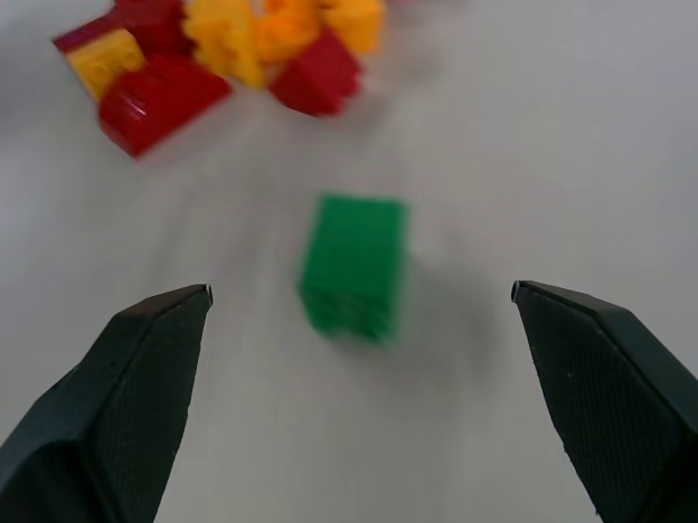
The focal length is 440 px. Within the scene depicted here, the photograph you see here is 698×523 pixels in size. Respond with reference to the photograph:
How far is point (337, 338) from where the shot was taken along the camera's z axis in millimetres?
158

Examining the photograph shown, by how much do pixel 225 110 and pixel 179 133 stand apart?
0.026 meters

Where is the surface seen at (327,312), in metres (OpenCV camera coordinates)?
(-0.007, 0.017, 0.146)

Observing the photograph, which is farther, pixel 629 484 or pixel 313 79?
pixel 313 79

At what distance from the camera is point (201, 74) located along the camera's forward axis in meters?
0.220

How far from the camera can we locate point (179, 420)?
0.261ft

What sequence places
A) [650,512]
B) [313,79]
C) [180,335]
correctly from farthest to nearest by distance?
[313,79]
[180,335]
[650,512]

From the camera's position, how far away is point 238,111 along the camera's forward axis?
0.740 ft

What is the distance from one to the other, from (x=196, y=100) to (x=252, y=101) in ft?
0.091

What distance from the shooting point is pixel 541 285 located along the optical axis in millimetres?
96

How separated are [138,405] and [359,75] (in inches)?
7.67

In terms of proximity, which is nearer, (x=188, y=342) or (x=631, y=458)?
(x=631, y=458)

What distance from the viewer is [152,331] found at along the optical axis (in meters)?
0.071

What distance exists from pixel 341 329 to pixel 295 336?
0.059ft

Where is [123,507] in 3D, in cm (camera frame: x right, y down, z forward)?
(-3.2, 3.5, 6.1)

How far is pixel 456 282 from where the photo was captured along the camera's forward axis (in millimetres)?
165

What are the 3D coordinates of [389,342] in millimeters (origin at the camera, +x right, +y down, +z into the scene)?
(14, 29, 156)

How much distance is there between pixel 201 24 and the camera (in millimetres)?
213

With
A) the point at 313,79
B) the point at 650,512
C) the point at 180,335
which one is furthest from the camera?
the point at 313,79

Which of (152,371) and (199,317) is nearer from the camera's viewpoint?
(152,371)

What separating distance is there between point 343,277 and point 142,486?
3.23 inches

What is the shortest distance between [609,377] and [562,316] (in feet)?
0.052

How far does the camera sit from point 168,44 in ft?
0.726
